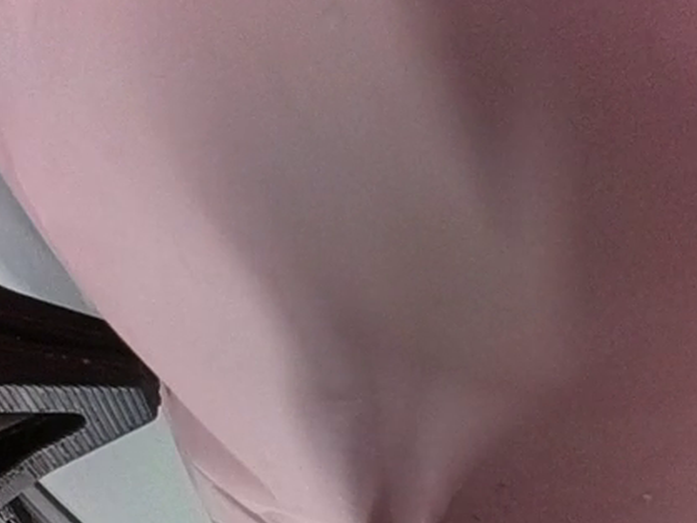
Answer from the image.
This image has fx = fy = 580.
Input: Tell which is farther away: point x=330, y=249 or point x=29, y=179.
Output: Point x=29, y=179
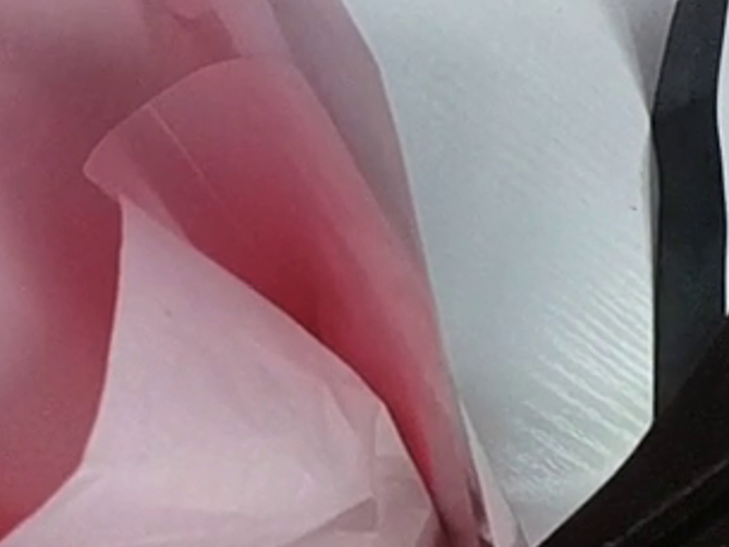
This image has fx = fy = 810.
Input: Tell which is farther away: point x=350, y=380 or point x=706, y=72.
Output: Point x=706, y=72
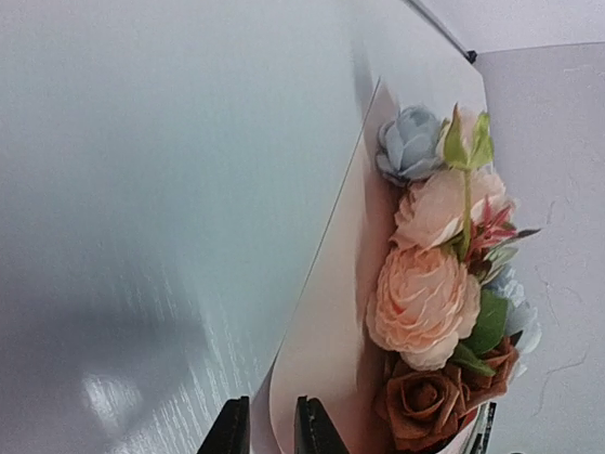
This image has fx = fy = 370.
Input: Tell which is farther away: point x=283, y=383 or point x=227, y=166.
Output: Point x=283, y=383
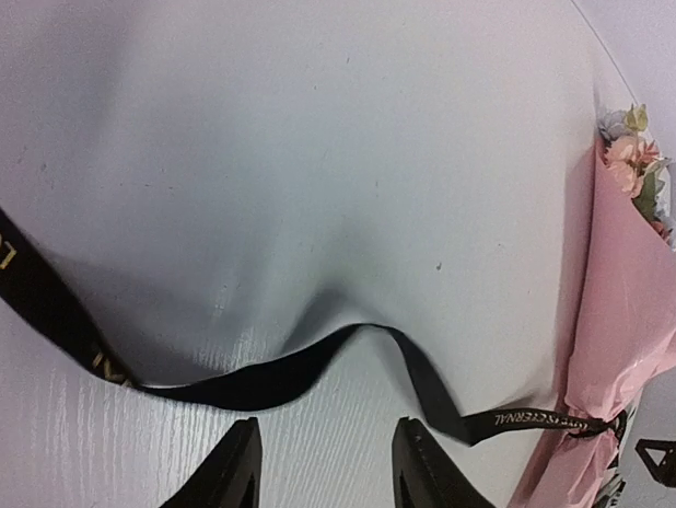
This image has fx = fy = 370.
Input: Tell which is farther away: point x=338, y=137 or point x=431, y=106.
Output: Point x=431, y=106
